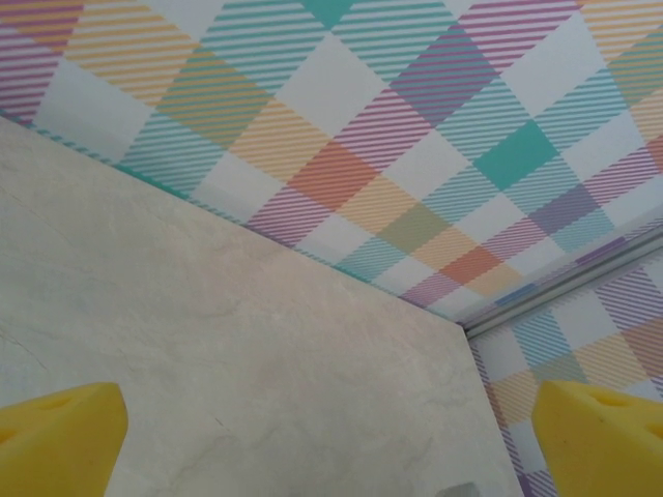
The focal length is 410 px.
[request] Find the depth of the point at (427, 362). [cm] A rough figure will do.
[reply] 69 cm
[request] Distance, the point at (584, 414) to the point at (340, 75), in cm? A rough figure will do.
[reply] 40 cm
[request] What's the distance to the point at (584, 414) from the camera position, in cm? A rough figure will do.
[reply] 8 cm
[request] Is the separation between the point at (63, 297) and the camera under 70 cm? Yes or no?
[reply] Yes
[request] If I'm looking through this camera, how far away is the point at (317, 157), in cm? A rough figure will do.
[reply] 50 cm
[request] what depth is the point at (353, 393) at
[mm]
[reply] 521 mm
